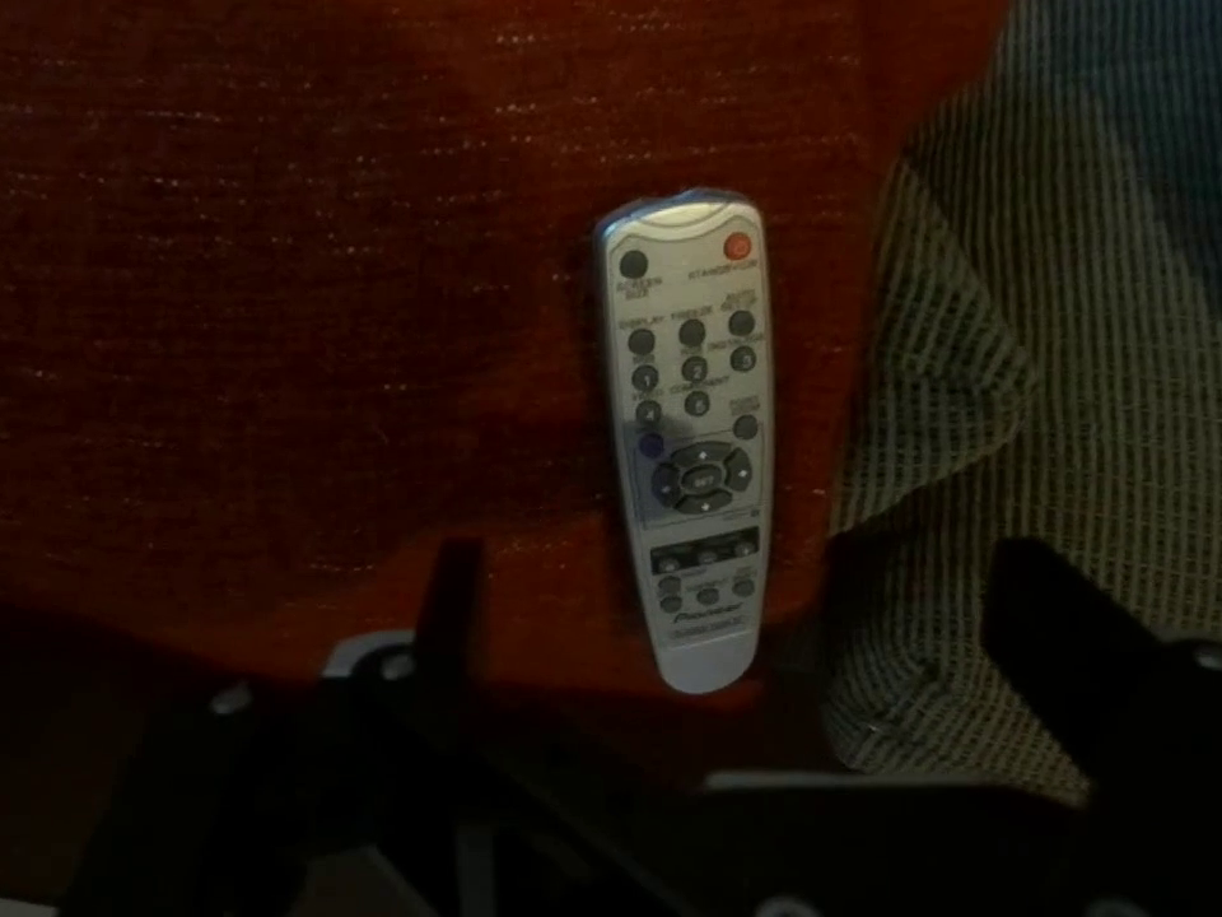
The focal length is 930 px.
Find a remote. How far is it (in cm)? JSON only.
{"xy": [681, 269], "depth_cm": 24.5}
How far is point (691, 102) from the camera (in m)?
0.27
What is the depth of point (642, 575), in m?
0.29
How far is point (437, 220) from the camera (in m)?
0.27
